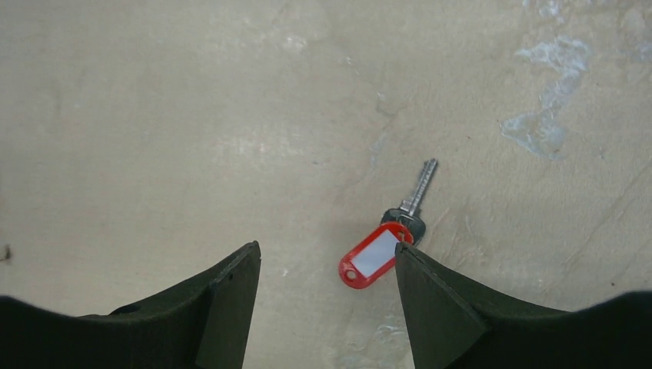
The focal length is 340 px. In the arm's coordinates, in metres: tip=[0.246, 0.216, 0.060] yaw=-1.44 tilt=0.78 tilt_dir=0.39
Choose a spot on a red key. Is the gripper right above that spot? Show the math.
Red key: at (367, 261)
Spot straight below the gripper: (348, 229)
Gap right in the picture ≈ 0.013 m
Gap up in the picture ≈ -0.018 m
Picture right, in the arm's axes = (cos(yaw), sin(yaw)) = (cos(-1.44), sin(-1.44)) = (0.130, -0.991)
Picture up, in the arm's axes = (-sin(yaw), cos(yaw)) = (0.991, 0.130)
Move = gap right * picture right + gap up * picture up = 0.013 * (0.130, -0.991) + (-0.018) * (0.991, 0.130) = (-0.016, -0.015) m
New position = tip + move = (0.246, 0.216) + (-0.016, -0.015) = (0.230, 0.201) m
Distance to move = sqrt((-0.016)^2 + (-0.015)^2) = 0.022 m
Lined up (within 0.02 m)? 0.022 >= 0.02, so no
